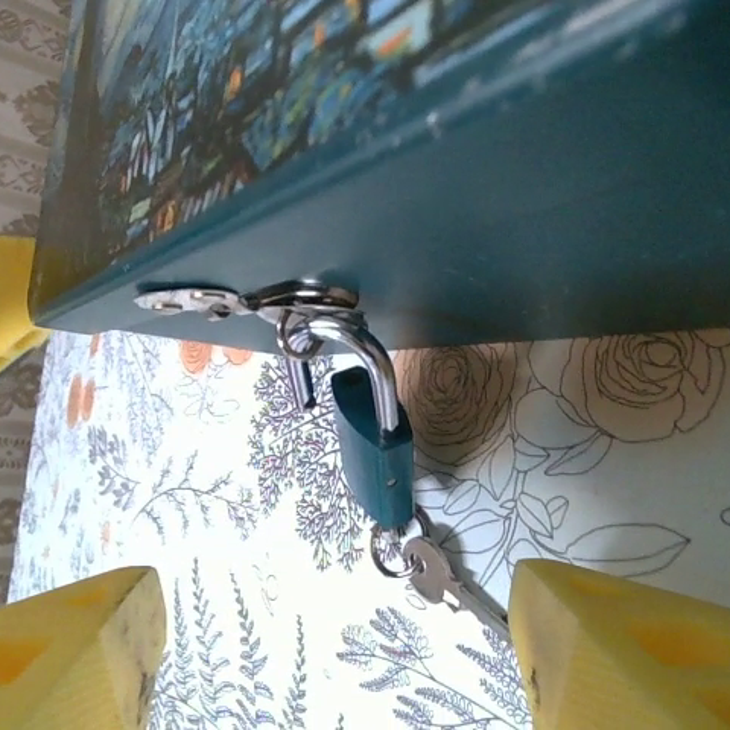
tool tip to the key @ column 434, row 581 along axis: 2.3 cm
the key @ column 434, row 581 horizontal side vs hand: right
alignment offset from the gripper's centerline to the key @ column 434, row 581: 2.0 cm right / 2.1 cm down
